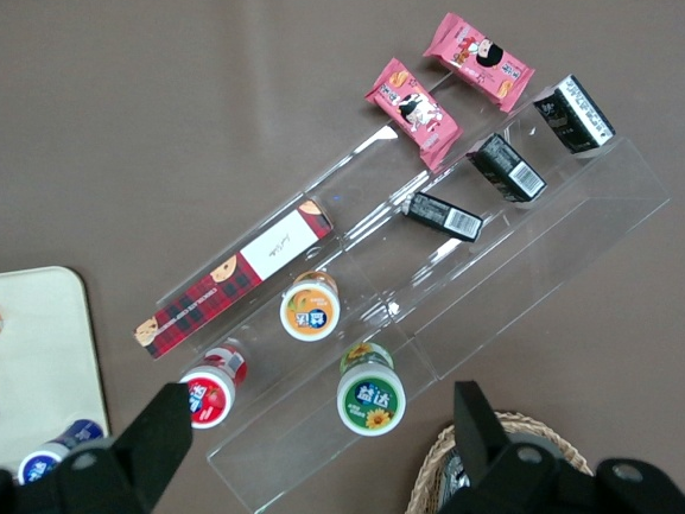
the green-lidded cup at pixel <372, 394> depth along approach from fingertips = 19.7 cm
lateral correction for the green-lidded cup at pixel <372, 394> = Right
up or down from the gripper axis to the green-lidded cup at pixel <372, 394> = Down
